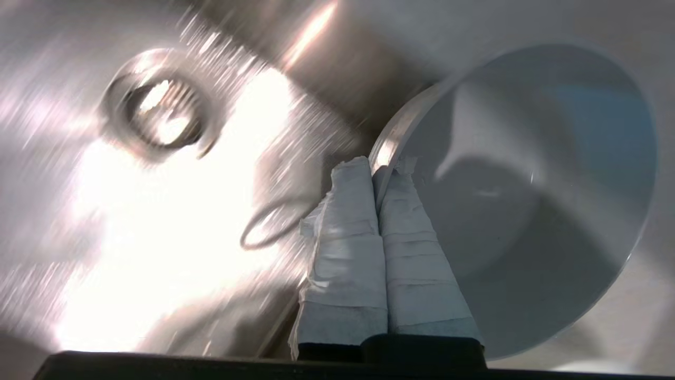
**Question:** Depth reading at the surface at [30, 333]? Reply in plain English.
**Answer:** The camera is 34.4 centimetres from the surface at [30, 333].

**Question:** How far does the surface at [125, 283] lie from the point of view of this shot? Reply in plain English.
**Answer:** About 36.1 centimetres.

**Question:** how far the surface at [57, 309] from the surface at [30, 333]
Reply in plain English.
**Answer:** Around 3.3 centimetres.

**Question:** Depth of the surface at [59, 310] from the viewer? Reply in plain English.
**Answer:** It's 34.9 centimetres away.

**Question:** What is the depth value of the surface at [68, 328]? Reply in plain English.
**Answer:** The depth is 34.6 centimetres.

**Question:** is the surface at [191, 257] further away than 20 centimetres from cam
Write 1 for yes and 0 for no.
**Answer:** 1

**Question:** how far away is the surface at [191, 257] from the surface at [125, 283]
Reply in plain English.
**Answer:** I'd say 7.0 centimetres.

